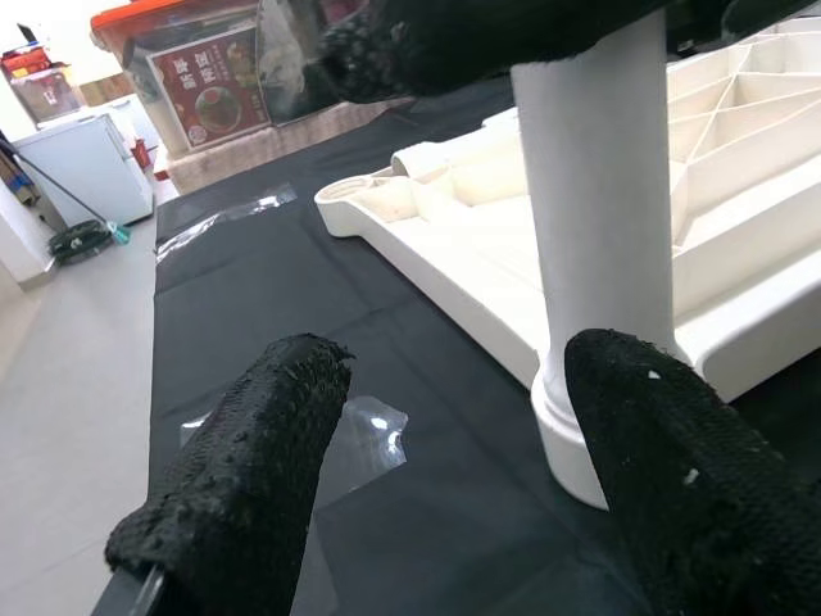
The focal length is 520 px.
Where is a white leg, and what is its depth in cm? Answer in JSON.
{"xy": [594, 108], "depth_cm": 11.8}
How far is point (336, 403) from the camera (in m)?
0.099
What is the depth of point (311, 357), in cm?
8.8
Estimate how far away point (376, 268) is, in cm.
39.2
